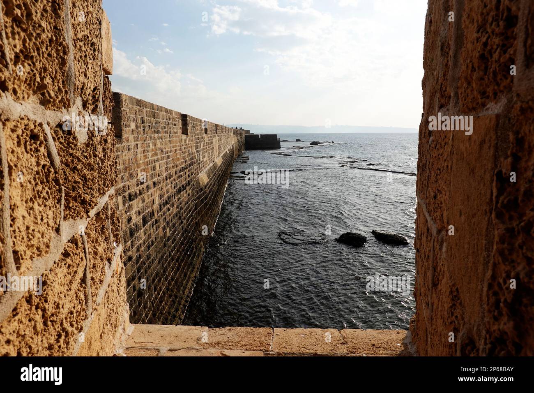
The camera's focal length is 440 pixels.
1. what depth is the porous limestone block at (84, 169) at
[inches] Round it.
47 in
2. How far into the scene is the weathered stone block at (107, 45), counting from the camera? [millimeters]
1436 mm
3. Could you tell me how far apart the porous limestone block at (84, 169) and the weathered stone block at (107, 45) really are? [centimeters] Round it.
49 cm
